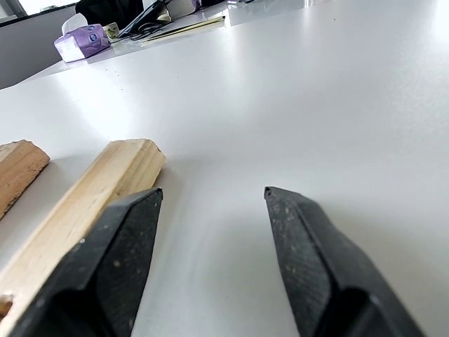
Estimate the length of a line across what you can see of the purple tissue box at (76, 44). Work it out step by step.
Real span ≈ 14.4 cm
Edges: (59, 53), (104, 31)
Span in the image = √((104 − 59)² + (53 − 31)²) = 50 px
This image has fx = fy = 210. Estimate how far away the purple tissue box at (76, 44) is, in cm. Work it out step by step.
Distance from the camera = focal length × real span ÷ span in the image = 210 × 14.4 ÷ 50 = 60.5 cm
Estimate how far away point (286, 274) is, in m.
0.075
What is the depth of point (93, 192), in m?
0.114
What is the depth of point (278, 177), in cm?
11.9
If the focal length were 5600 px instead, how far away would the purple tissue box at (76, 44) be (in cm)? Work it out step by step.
Distance from the camera = focal length × real span ÷ span in the image = 5600 × 14.4 ÷ 50 = 1612.8 cm
